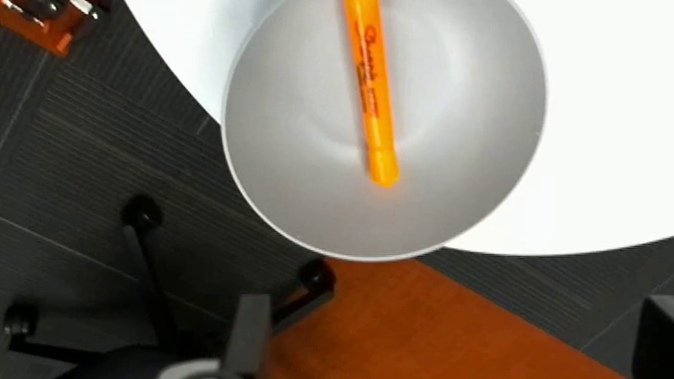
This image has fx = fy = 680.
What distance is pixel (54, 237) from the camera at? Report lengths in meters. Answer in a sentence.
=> Measured from the camera, pixel (54, 237) is 1.28 meters away.
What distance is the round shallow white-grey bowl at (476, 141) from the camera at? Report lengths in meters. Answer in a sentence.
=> Measured from the camera, the round shallow white-grey bowl at (476, 141) is 0.42 meters away.
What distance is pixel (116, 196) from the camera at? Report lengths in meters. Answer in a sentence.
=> Measured from the camera, pixel (116, 196) is 1.25 meters away.
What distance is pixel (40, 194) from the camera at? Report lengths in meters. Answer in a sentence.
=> Measured from the camera, pixel (40, 194) is 1.23 meters away.
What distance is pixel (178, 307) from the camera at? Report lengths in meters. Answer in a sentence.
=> Measured from the camera, pixel (178, 307) is 1.41 meters away.
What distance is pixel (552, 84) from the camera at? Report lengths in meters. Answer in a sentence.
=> Measured from the camera, pixel (552, 84) is 0.44 meters away.
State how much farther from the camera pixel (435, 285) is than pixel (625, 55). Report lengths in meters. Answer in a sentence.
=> Relative to the camera, pixel (435, 285) is deeper than pixel (625, 55) by 1.06 meters.
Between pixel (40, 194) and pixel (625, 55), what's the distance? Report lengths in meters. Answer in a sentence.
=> The estimated distance from pixel (625, 55) to pixel (40, 194) is 1.07 meters.
